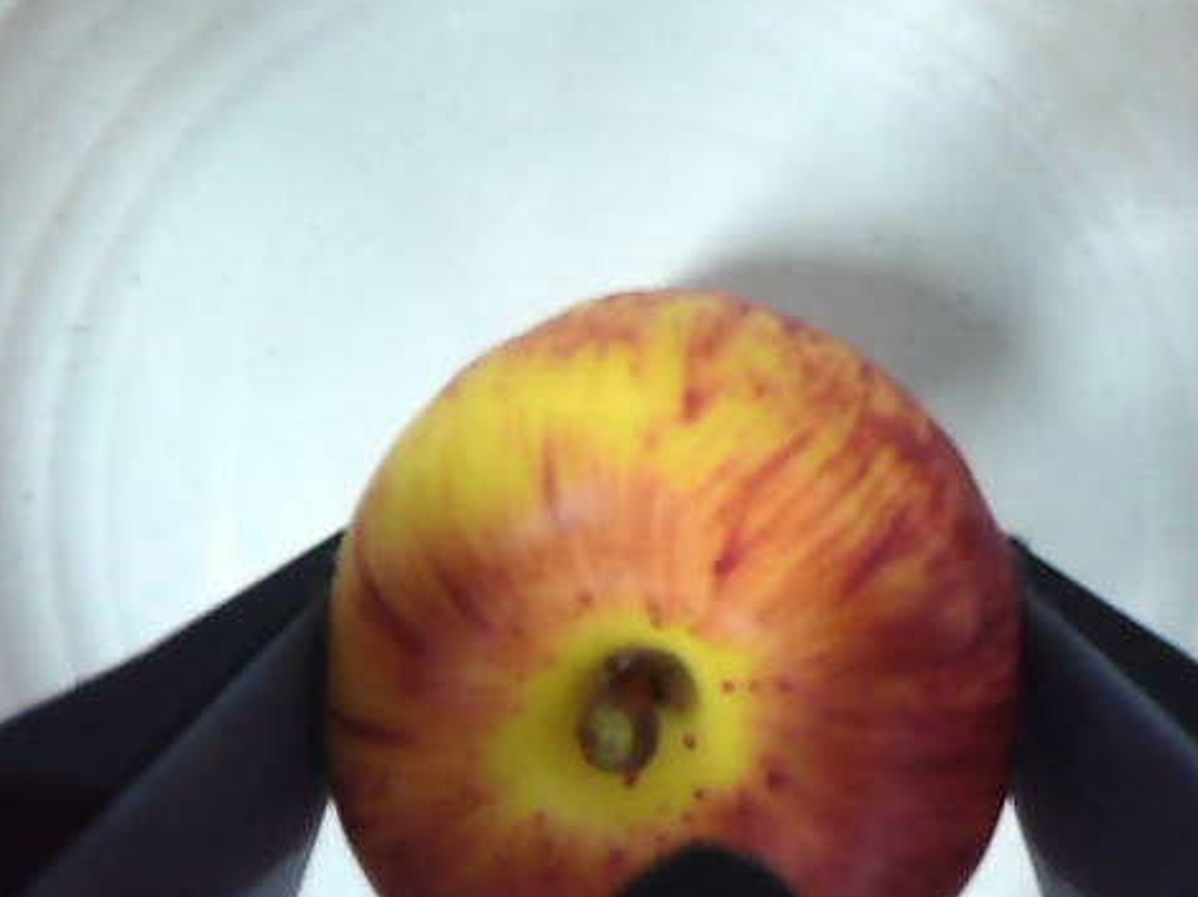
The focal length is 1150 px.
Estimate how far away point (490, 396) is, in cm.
10.0
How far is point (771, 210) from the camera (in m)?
0.161
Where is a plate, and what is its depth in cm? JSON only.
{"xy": [493, 29], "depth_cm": 16.2}
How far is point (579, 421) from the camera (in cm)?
9.5
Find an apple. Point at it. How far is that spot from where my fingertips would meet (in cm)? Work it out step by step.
Where the fingertips would meet: at (689, 554), depth ≈ 13.4 cm
Apple: at (674, 592), depth ≈ 9.2 cm
Ahead = object depth - fingertip depth = 9.2 - 13.4 = -4.2 cm
Right of the fingertips ≈ -0.1 cm
Down from the fingertips ≈ -0.5 cm
Total distance = sqrt(ahead^2 + right^2 + down^2) = sqrt((-4.2)^2 + (-0.1)^2 + (-0.5)^2) = 4.2 cm
